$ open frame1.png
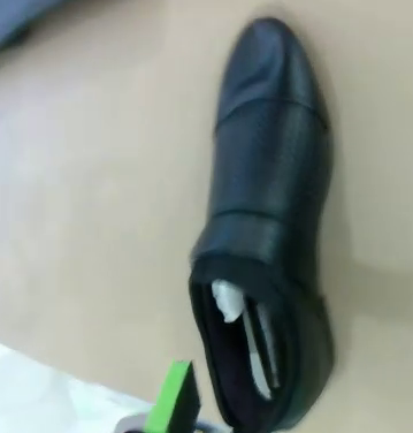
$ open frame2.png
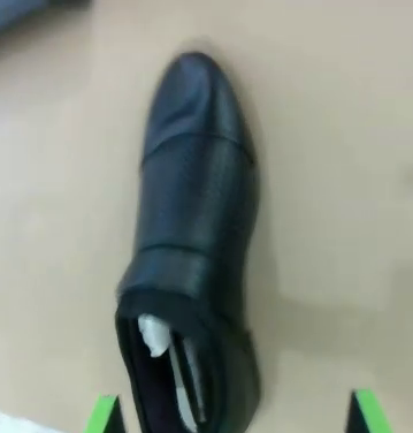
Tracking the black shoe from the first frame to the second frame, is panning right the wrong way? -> Yes
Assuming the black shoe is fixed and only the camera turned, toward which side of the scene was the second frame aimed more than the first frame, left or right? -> Right
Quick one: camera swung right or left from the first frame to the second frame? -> Right
